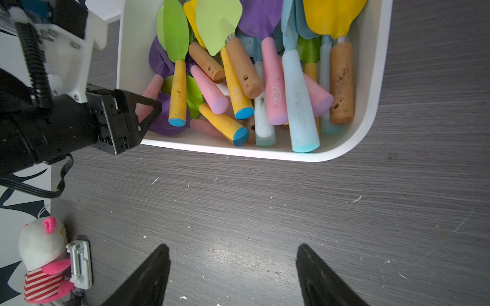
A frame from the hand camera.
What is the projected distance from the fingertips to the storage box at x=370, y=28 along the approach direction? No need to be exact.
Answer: Roughly 0.13 meters.
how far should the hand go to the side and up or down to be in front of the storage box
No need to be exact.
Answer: Right: 0.12 meters and up: 0.12 meters.
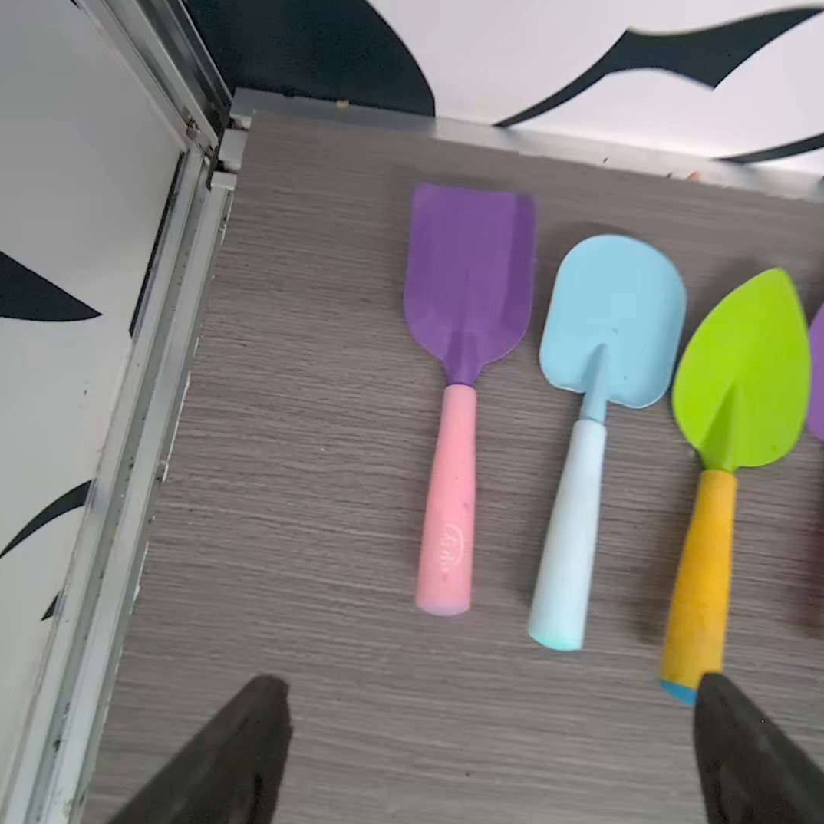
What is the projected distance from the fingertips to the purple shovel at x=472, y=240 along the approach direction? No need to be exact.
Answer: Roughly 0.22 meters.
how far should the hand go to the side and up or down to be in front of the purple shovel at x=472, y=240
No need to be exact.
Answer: Left: 0.00 meters and up: 0.04 meters.
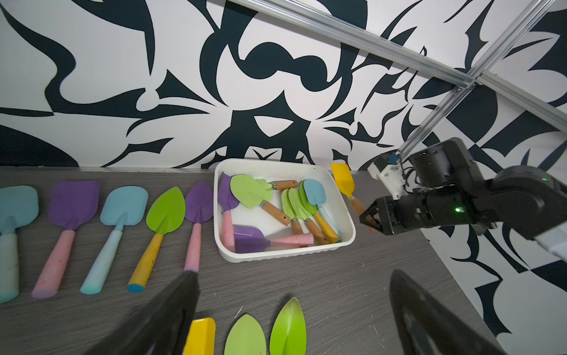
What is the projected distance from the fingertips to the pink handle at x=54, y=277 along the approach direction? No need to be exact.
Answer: Roughly 0.14 meters.
